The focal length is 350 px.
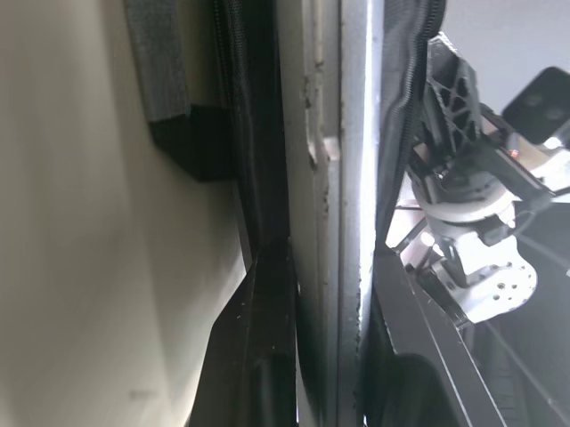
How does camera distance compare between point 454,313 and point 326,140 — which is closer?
point 326,140

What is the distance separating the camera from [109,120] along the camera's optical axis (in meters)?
0.07

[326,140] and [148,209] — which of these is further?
[148,209]

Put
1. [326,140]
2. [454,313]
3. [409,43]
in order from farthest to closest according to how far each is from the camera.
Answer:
[454,313] → [409,43] → [326,140]

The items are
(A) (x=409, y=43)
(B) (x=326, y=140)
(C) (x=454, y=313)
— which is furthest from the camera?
(C) (x=454, y=313)

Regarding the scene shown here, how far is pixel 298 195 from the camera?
0.215ft

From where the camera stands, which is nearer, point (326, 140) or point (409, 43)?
point (326, 140)

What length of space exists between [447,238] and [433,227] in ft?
0.05

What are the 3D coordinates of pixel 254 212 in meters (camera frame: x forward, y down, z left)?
(0.095, 0.000, 0.008)

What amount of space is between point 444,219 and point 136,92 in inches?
9.26

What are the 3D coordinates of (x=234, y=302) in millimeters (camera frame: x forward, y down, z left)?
(68, 17, 10)

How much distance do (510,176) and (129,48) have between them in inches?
8.04

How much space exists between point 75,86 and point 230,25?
0.119 feet

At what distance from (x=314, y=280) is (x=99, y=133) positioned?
5.4cm

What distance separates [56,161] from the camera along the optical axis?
0.07 meters

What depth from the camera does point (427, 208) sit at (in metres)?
0.27

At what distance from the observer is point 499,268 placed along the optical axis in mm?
292

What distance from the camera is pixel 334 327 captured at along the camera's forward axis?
0.06 meters

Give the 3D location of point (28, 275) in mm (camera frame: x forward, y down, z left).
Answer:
(64, 11, 47)

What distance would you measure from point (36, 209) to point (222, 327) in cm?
4.1

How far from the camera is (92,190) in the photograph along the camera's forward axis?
0.07m

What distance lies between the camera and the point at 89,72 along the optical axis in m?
0.07

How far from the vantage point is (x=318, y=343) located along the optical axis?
65 millimetres
